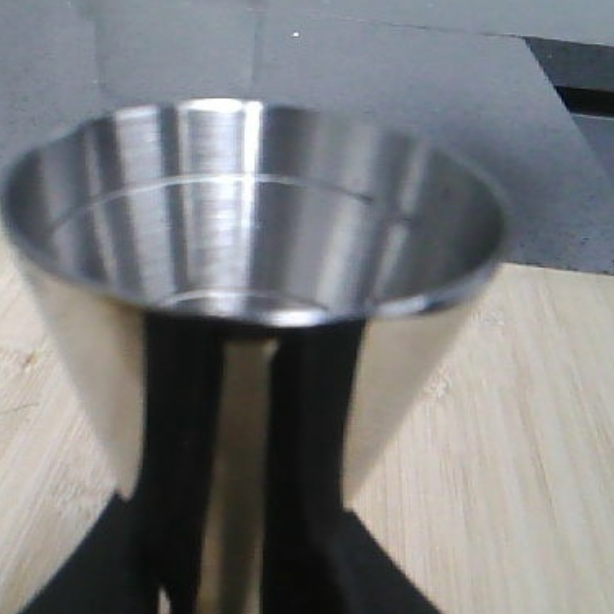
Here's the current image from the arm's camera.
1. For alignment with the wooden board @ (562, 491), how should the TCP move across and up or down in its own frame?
8.8 centimetres right / 4.8 centimetres down
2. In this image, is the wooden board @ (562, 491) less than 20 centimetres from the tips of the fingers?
yes
